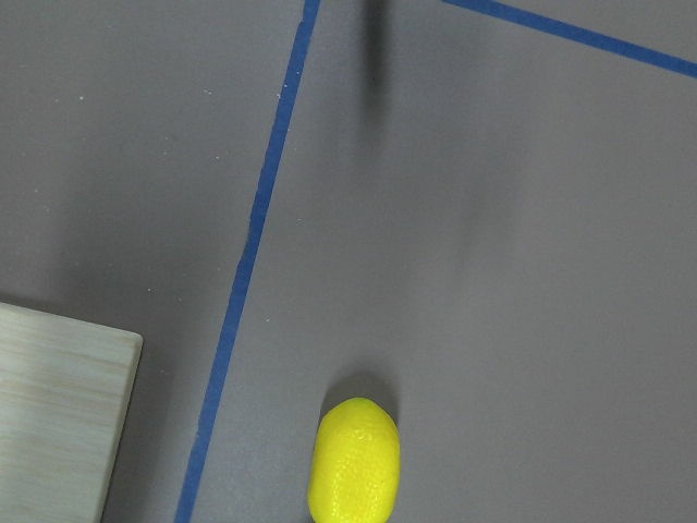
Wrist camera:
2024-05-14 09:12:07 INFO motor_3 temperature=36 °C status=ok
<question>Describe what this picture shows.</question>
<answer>A bright yellow, rounded oblong object sits on a grey surface marked with blue lines, with the corner of a pale wood-grained item at the left edge.</answer>
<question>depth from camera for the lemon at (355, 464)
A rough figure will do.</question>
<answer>Around 289 millimeters.</answer>
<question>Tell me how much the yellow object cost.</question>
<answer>Can't tell from the photo.</answer>
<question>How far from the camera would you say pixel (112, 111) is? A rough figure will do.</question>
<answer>316 millimeters from the camera.</answer>
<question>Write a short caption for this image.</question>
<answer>Yellow object on a blue-lined grey surface</answer>
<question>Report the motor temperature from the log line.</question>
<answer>36 °C</answer>
